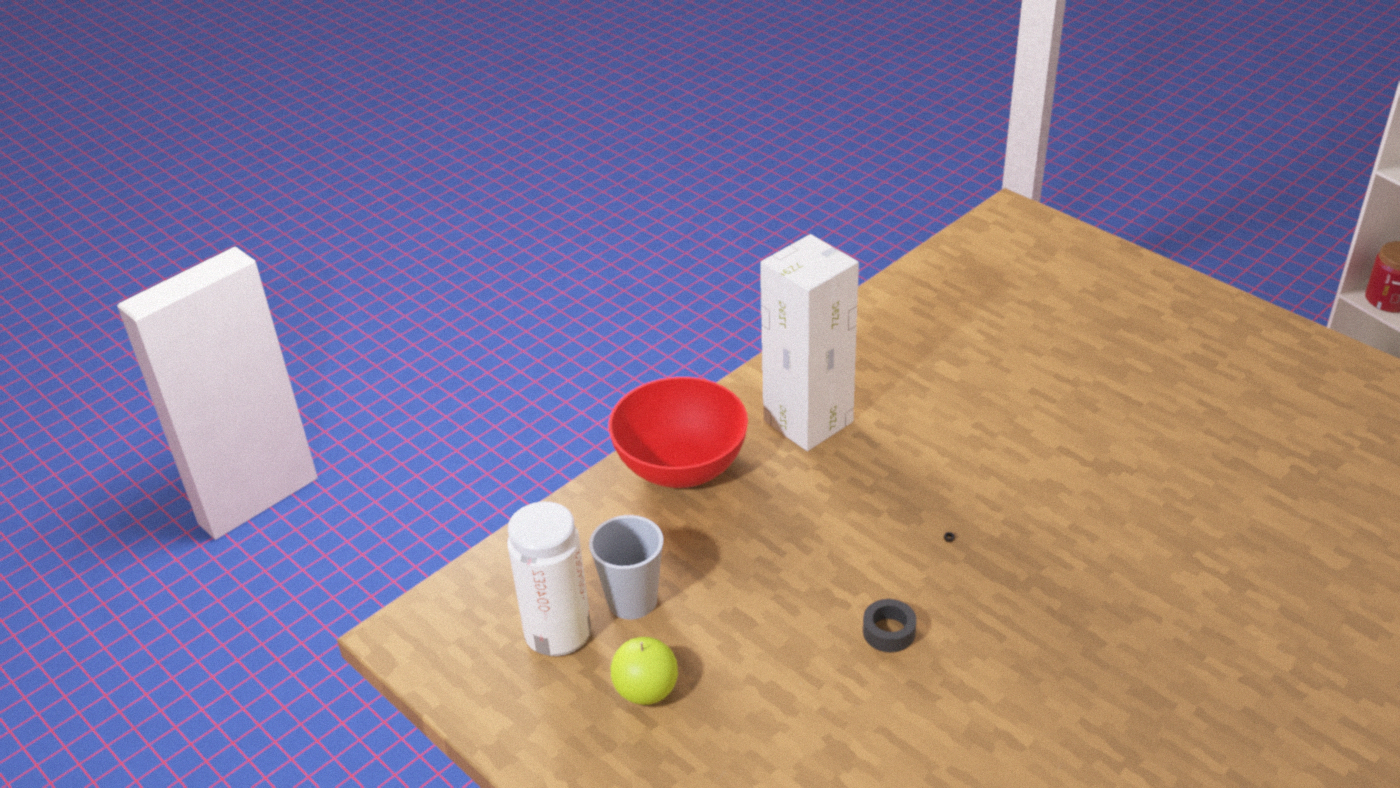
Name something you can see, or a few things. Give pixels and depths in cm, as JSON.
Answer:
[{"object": "box", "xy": [809, 340], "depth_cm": 146.4}, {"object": "bowl", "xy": [678, 430], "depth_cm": 158.1}]

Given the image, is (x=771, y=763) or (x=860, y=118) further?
(x=860, y=118)

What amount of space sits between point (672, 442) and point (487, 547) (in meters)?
0.233

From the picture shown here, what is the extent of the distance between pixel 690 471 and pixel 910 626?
0.891 ft

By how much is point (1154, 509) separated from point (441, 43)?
3355 mm

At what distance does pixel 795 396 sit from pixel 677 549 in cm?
20.7

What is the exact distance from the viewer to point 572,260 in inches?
137.10

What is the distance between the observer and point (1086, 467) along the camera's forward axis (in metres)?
1.524

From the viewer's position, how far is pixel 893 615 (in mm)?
1374

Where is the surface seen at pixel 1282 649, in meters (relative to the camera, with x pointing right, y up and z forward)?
(0.529, -0.232, 1.332)

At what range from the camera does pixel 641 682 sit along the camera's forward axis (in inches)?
50.37

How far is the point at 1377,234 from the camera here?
108.45 inches

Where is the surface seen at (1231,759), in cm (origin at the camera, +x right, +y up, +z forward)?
(45.1, -31.0, 124.4)

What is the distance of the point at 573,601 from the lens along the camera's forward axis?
132.0 centimetres

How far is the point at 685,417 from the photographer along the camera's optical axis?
1582 mm

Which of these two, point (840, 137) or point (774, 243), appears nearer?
point (774, 243)

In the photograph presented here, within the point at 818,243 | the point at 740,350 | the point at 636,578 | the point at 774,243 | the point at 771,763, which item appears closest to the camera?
the point at 771,763

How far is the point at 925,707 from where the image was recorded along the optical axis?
1.299 meters
